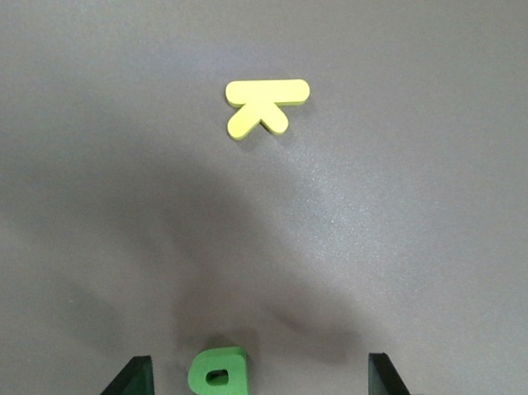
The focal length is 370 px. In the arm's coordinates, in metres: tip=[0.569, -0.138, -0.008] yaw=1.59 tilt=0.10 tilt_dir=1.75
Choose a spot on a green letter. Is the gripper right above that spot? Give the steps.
Green letter: at (218, 377)
Going straight down, the gripper lands at: (261, 361)
Offset right in the image ≈ -0.019 m
Offset up in the image ≈ -0.004 m
Image right, in the arm's axes = (cos(yaw), sin(yaw)) = (cos(1.59), sin(1.59)) = (-0.019, 1.000)
Image up, in the arm's axes = (-sin(yaw), cos(yaw)) = (-1.000, -0.019)
Move = offset right * image right + offset up * image up = -0.019 * (-0.019, 1.000) + (-0.004) * (-1.000, -0.019) = (0.004, -0.019) m
New position = tip + move = (0.569, -0.138) + (0.004, -0.019) = (0.573, -0.157) m
Length of the move = sqrt(0.004^2 + (-0.019)^2) = 0.019 m
Lined up (within 0.02 m)? 0.019 < 0.02, so yes
